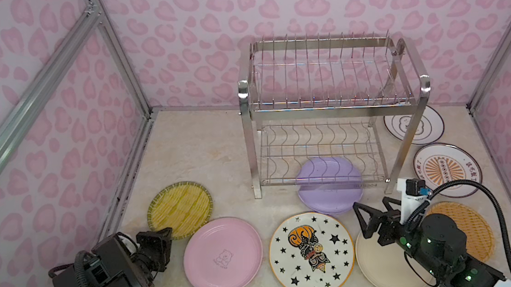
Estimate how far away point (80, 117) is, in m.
0.90
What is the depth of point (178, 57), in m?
1.10
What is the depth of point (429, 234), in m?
0.58
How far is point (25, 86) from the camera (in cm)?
72.8
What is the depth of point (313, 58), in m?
1.15
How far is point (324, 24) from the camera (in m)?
1.02
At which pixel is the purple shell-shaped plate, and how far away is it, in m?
(328, 184), 1.035 m
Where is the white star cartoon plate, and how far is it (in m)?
(311, 253), 0.886 m
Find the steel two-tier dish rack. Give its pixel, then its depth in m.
(319, 96), 1.243 m
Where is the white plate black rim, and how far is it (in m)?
(431, 126), 1.162 m
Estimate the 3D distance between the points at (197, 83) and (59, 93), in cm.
42.8
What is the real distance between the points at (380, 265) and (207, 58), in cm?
79.7
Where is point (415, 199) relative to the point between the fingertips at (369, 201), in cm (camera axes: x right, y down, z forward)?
6.6, -2.6, -11.1
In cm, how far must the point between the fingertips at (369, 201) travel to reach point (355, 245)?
16.1
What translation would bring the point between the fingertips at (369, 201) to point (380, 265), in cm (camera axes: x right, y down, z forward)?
4.7, 17.4, 7.6
